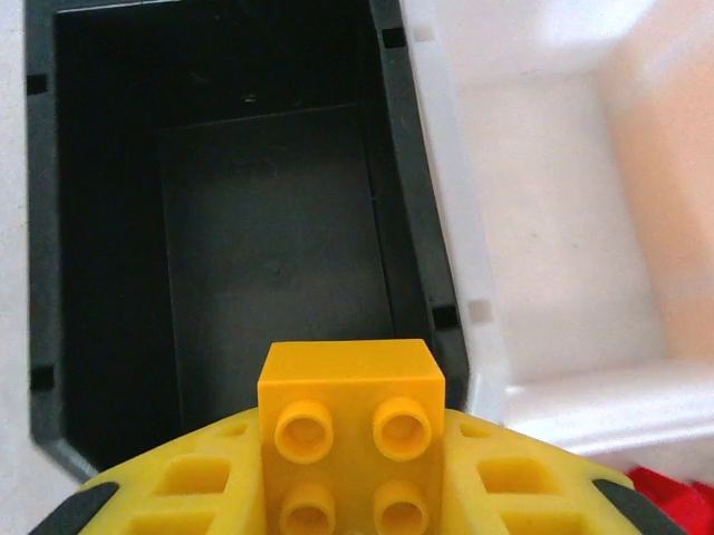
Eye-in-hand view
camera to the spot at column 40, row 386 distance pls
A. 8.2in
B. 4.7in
B
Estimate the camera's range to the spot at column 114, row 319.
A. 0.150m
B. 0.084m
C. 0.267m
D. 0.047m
A
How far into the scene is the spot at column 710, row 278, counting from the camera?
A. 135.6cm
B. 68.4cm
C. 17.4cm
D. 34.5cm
C
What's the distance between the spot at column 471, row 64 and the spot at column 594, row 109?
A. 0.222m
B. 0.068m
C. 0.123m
B
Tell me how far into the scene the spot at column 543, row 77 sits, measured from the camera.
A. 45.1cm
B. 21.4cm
B
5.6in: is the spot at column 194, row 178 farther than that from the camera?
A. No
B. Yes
B
